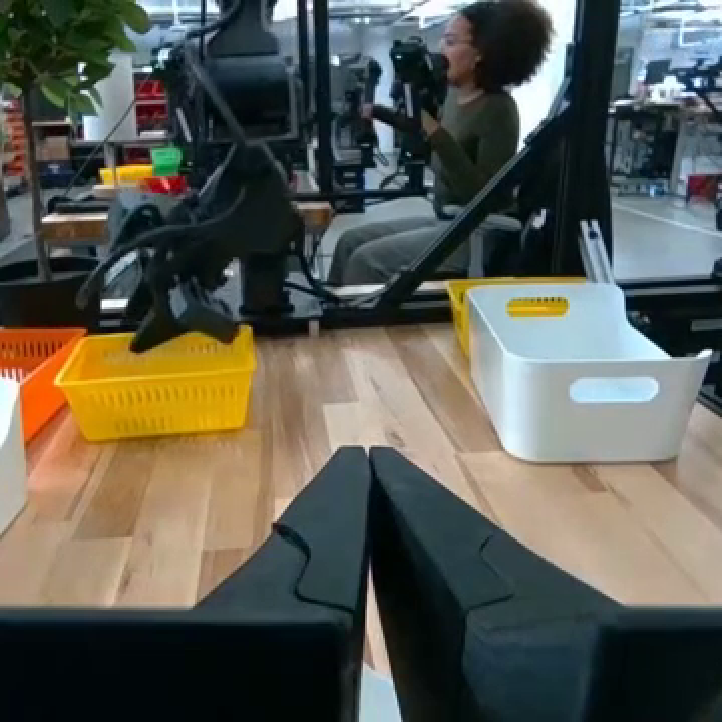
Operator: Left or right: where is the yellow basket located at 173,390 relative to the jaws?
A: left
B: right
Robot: A
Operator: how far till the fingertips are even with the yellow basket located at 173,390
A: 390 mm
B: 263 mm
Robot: A
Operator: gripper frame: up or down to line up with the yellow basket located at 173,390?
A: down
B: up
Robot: A
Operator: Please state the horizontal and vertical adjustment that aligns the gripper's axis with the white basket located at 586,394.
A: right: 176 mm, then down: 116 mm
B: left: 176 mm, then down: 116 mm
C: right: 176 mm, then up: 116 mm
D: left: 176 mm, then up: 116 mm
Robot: A
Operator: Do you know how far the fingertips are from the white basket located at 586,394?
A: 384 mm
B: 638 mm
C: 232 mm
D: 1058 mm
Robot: A
